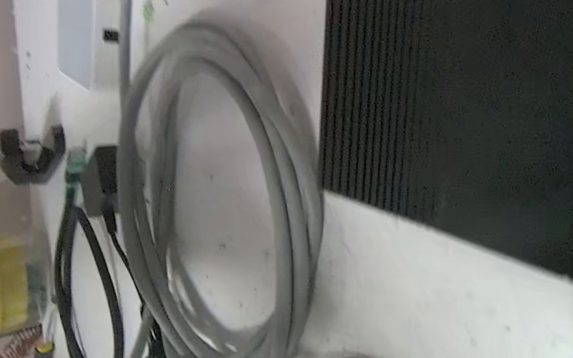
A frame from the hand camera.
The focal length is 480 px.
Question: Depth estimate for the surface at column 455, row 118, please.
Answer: 0.115 metres

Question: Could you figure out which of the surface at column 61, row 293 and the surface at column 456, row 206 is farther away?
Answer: the surface at column 61, row 293

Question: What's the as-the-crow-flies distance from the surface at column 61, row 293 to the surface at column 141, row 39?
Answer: 0.324 metres

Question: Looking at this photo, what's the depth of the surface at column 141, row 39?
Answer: 0.369 metres

